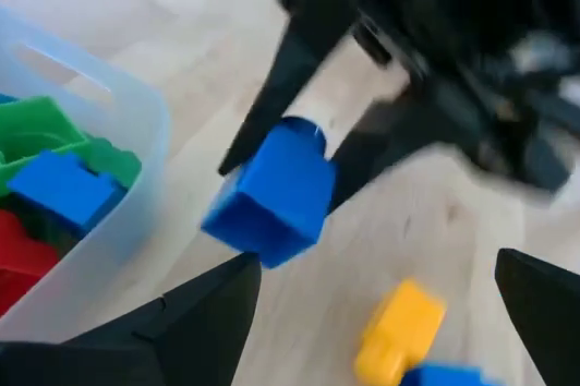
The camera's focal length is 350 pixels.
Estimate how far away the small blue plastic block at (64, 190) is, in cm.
14.0
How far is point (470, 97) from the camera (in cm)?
13.2
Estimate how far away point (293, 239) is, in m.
0.116
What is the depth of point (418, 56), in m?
0.135
